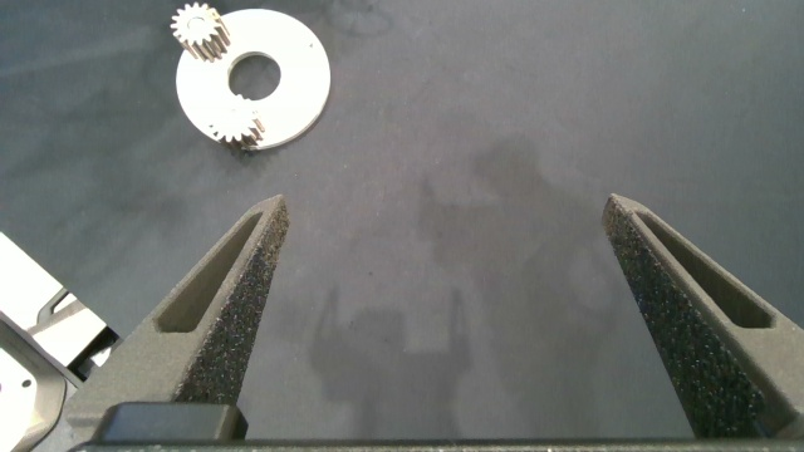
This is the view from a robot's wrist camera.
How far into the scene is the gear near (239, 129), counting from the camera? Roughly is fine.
35 cm.
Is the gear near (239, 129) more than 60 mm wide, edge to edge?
no
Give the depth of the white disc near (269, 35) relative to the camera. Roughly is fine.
About 38 cm from the camera.
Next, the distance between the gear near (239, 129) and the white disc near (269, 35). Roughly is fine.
roughly 10 cm
